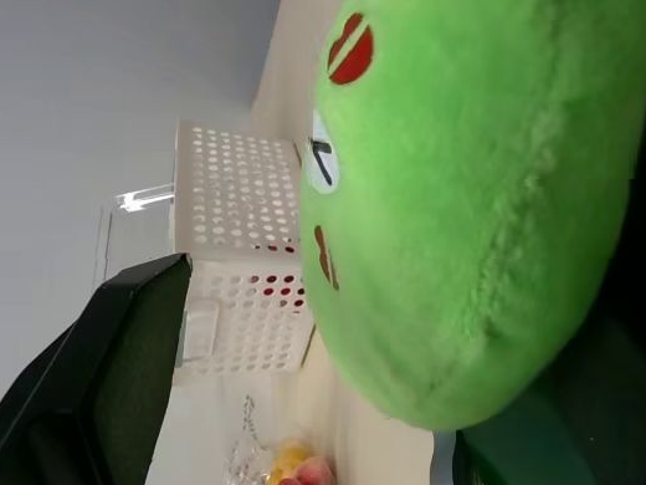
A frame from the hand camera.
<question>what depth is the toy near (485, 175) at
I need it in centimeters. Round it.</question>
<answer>6 cm</answer>
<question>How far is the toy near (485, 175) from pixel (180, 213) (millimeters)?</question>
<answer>376 mm</answer>
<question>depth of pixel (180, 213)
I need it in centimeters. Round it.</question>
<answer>41 cm</answer>
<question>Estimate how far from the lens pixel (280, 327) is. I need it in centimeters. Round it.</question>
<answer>46 cm</answer>
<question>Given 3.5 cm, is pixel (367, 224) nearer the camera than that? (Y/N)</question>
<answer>N</answer>
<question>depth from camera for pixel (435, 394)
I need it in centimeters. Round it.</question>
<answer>8 cm</answer>
